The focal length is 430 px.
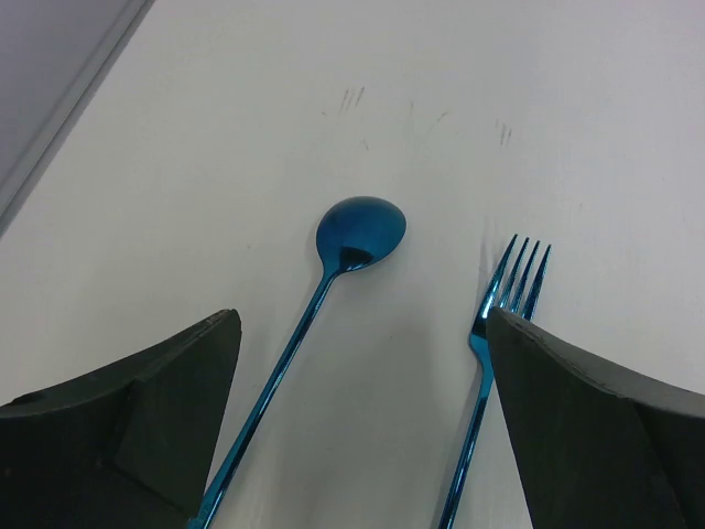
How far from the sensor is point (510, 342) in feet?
0.409

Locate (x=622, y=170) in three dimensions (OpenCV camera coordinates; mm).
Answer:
(145, -52, 233)

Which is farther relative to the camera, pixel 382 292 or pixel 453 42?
pixel 453 42

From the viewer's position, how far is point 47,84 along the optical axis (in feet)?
1.007

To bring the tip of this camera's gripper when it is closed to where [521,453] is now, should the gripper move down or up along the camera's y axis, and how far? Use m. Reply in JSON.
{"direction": "down", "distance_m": 0.032}

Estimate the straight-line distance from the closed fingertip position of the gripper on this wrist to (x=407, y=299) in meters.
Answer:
0.061

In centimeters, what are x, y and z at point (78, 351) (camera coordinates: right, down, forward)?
(-13.3, 4.1, 20.3)

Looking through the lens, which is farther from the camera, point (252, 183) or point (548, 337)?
point (252, 183)

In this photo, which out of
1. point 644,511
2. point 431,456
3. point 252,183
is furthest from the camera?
point 252,183

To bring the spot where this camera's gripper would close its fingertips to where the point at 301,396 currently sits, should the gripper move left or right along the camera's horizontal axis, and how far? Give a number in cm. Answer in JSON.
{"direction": "left", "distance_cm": 2.6}

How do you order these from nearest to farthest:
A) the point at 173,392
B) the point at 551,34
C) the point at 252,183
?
the point at 173,392
the point at 252,183
the point at 551,34

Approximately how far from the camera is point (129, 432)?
8.2 centimetres

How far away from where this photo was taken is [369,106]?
0.868 ft

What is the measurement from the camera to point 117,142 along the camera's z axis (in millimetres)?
263

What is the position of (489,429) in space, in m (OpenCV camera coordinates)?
(0.055, 0.068, 0.178)

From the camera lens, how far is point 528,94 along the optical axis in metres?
0.262

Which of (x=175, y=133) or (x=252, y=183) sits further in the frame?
(x=175, y=133)

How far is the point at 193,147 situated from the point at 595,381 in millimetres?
245

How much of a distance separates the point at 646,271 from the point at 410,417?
13.4cm

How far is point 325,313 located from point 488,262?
3.30 inches

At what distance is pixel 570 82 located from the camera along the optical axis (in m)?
0.265

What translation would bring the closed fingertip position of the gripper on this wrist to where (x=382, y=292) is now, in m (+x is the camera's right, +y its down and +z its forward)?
(0.011, -0.006, 0.059)

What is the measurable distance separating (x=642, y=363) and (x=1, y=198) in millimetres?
352

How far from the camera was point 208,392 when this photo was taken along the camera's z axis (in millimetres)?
121

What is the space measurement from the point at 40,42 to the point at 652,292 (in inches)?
16.39

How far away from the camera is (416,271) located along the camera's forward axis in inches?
8.37

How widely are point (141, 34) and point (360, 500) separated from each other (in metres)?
0.339
